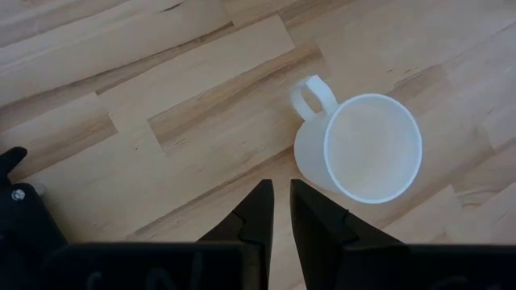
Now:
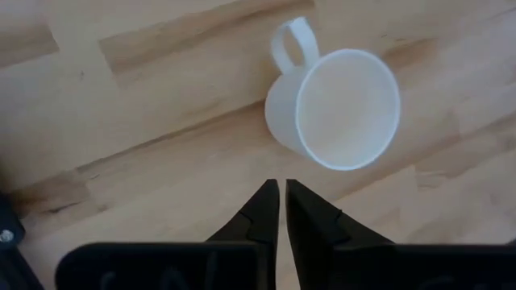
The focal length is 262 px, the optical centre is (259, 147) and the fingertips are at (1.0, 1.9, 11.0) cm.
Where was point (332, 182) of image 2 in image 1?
[371, 213]
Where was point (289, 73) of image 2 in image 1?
[311, 120]
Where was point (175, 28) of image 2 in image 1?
[208, 97]
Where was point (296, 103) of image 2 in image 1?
[324, 147]
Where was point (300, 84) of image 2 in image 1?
[325, 130]
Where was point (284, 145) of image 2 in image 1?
[317, 185]
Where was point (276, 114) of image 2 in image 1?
[306, 158]
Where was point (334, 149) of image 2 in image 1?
[366, 183]
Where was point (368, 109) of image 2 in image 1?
[390, 141]
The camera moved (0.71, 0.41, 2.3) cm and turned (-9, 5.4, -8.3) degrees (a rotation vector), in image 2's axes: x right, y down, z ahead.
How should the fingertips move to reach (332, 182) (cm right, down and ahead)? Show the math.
Match in image 1: (371, 213)
Lens distortion: small
Without the rotation = (371, 213) rotated by (9, -5.4, 8.3) degrees = (333, 182)
Disparity in x = 333 - 332 = 1 px, too small to triangulate
Estimated depth ~ 29.0 cm
Right of the camera = (x - centre x) * depth / focal length = (332 - 259) * 29.0 / 262 = 8.1 cm
Down from the camera = (y - centre y) * depth / focal length = (182 - 147) * 29.0 / 262 = 3.9 cm
From the fingertips = (right, down, depth) - fingertips = (8.1, 3.9, 29.0) - (1.0, 1.9, 11.0) = (7.1, 2.0, 18.0) cm
If I closed now, would that point be between the fingertips? no
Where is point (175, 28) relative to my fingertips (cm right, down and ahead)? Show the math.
Match in image 1: (208, 97)
Lens distortion: small
Without the rotation = (208, 97) rotated by (9, -5.4, 8.3) degrees = (190, 42)
Disparity in x = 190 - 175 = 15 px
Pixels from centre = 190 - 259 = -69 px
Depth = (focal length * move right - pixels from centre * move ahead) / disparity = (262 * 0.71 - (-69) * 2.3) / 15 = (186.02 - (-158.7)) / 15 = 344.72 / 15 = 23.0 cm
Right of the camera = (x - centre x) * depth / focal length = (175 - 259) * 23.0 / 262 = -7.4 cm
Down from the camera = (y - centre y) * depth / focal length = (28 - 147) * 23.0 / 262 = -10.4 cm
From the fingertips = (right, down, depth) - fingertips = (-7.4, -10.4, 23.0) - (1.0, 1.9, 11.0) = (-8.4, -12.3, 12.0) cm
If I closed now, would that point be between the fingertips? no
